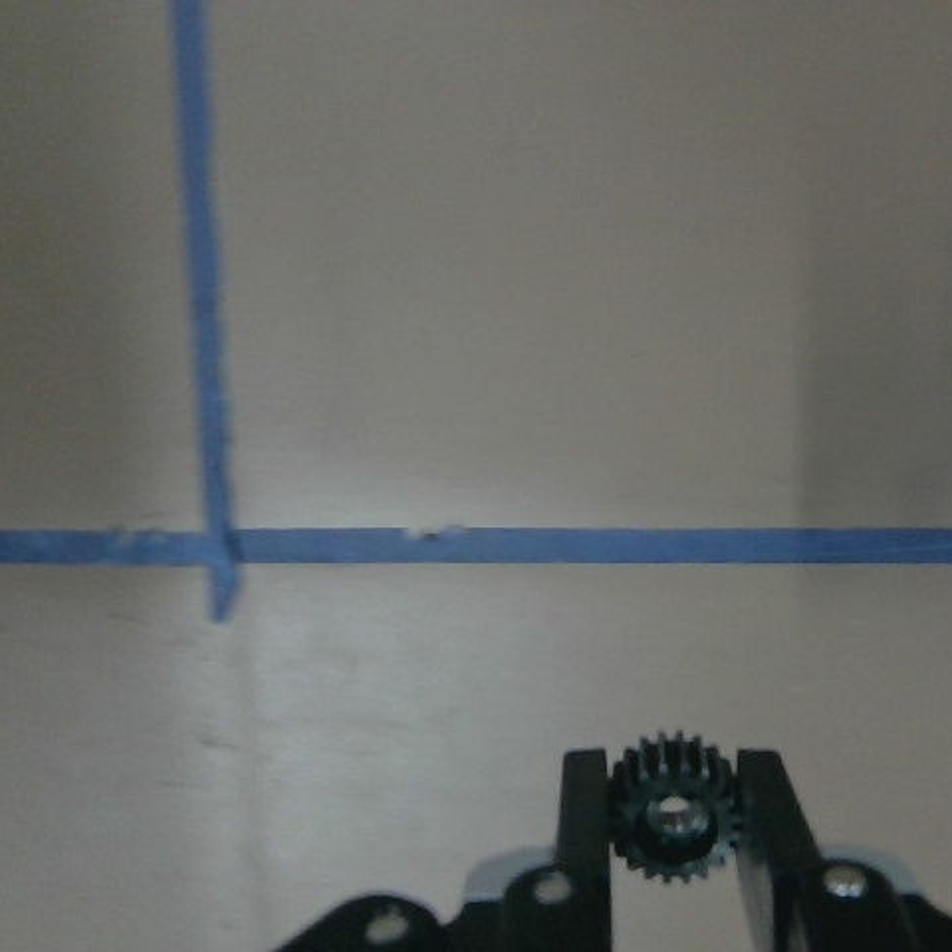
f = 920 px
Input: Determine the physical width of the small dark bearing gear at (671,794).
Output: around 0.018m
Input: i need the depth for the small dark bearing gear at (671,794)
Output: around 0.142m
